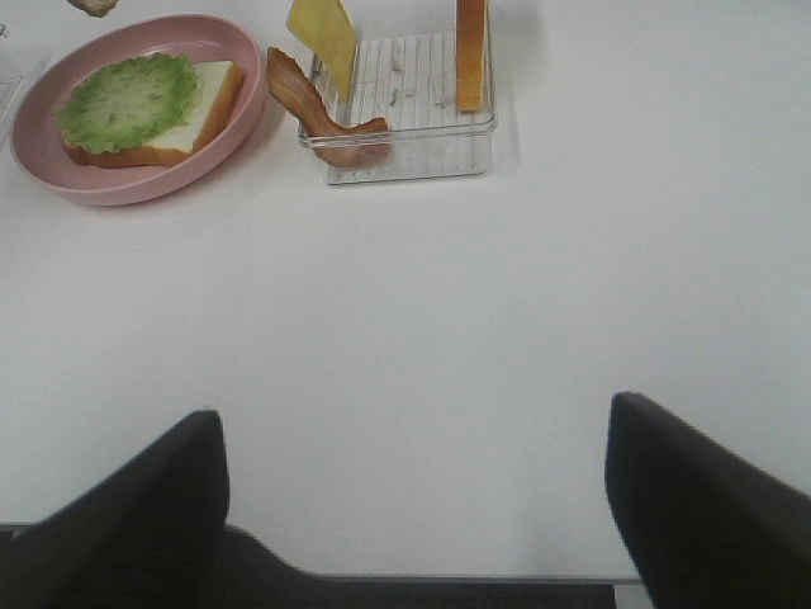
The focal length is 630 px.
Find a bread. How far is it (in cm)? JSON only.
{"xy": [175, 145], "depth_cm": 47.1}
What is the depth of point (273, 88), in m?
0.405
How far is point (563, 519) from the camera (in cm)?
31.1
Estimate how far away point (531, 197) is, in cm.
42.9
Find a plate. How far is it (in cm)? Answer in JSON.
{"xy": [207, 38], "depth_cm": 56.1}
